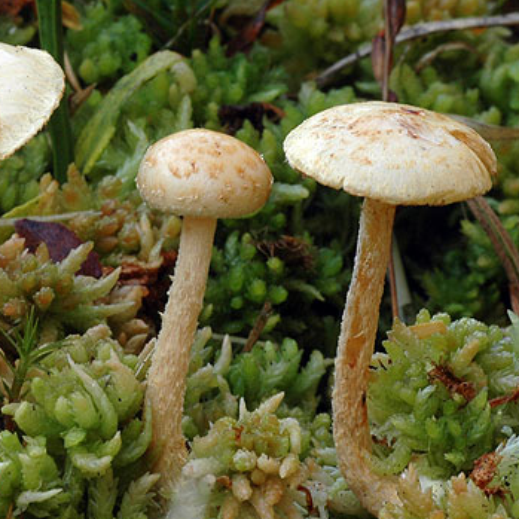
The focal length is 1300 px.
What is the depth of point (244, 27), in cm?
28.0
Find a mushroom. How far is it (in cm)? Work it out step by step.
Location: (382, 182)
Endpoints: (362, 503), (397, 104)
Size in pixels = √((397 - 362)² + (503 - 104)²) = 401 px
True size ≈ 5.4 cm
Depth = focal length · true size / size in pixels = 1300 · 5.4 / 401 = 17.5 cm
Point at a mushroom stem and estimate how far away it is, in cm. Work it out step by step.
Location: (359, 359)
Endpoints: (365, 507), (368, 198)
Size in pixels = √((368 - 365)² + (507 - 198)²) = 309 px
True size ≈ 4.6 cm
Depth = focal length · true size / size in pixels = 1300 · 4.6 / 309 = 19.4 cm
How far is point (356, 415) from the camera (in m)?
0.19
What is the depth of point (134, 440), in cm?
19.0
